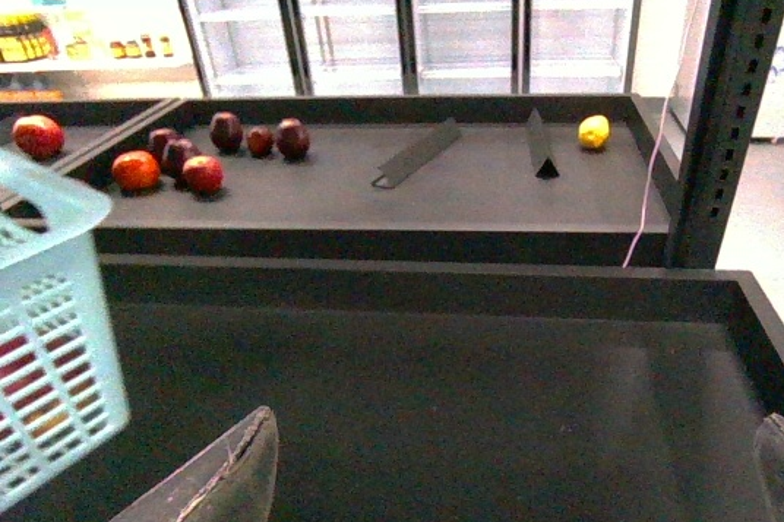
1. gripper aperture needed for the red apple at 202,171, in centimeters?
about 7.6 centimeters
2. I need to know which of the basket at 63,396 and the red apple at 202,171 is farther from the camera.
the red apple
